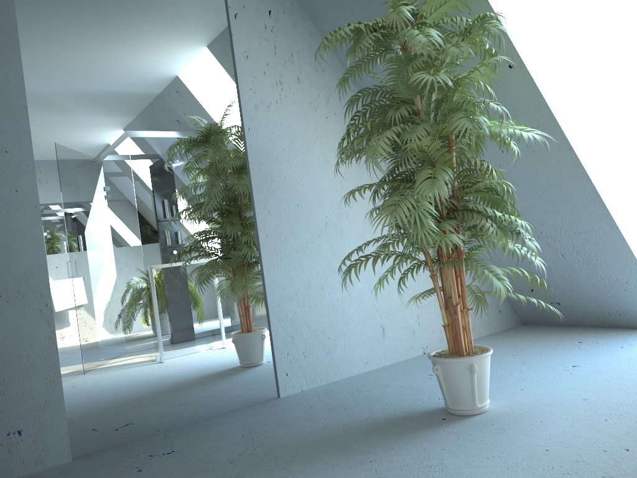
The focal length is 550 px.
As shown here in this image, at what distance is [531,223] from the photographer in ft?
11.7

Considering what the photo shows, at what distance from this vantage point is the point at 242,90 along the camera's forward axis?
10.4 ft

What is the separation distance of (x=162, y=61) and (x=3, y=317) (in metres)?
1.49

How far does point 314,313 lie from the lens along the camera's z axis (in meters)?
3.30

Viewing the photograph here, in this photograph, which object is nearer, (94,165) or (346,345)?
(94,165)

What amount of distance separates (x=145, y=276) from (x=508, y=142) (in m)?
1.82

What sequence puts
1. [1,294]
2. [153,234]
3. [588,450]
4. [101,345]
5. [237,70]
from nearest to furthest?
[588,450] → [1,294] → [101,345] → [153,234] → [237,70]

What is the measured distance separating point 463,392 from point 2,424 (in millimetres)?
1983

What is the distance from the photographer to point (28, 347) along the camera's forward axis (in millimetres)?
2447

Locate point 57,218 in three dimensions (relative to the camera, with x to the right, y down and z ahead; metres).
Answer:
(-1.22, -0.10, 2.58)

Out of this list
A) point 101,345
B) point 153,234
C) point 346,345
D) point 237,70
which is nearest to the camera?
point 101,345

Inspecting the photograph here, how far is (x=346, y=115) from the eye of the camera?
11.7 feet

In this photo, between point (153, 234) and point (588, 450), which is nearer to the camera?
point (588, 450)

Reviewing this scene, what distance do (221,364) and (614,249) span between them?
2.39 metres

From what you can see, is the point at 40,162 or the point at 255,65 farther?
the point at 255,65

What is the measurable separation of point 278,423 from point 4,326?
130cm

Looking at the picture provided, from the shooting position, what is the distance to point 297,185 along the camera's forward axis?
331 cm

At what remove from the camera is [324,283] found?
3356 mm

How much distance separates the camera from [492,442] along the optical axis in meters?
2.05

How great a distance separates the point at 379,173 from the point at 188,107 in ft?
4.41

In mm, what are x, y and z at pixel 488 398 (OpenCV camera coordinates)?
(742, 698, 2415)

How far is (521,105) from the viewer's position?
3.00 metres

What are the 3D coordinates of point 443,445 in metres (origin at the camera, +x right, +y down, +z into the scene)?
(0.47, 0.78, 2.08)
